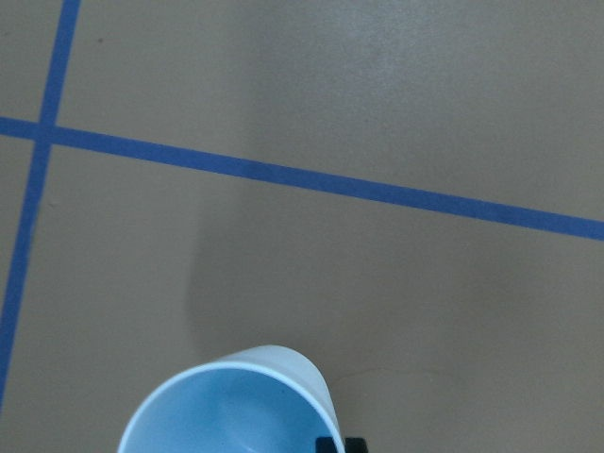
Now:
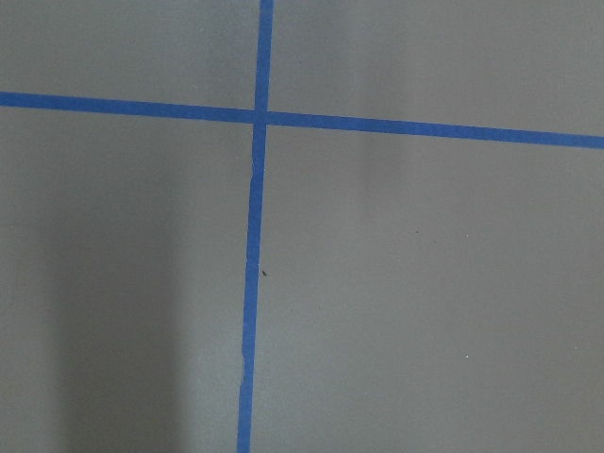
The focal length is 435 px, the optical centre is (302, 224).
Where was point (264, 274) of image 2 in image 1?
out of view
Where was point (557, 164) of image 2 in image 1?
out of view
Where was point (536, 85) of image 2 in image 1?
out of view
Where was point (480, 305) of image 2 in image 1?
out of view
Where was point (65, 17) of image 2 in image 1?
[547, 113]
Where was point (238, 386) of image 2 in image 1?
out of view
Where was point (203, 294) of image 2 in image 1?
out of view
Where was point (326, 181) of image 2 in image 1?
out of view
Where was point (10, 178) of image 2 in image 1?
[451, 311]
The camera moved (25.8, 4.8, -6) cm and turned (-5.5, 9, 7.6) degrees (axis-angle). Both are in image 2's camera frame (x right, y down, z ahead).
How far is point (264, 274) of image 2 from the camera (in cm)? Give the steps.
Match in image 1: out of view, so can't triangulate
Depth by eye ~ 33.9 cm
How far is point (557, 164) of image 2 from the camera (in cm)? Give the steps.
Match in image 1: out of view, so can't triangulate
Depth by eye ~ 36.4 cm
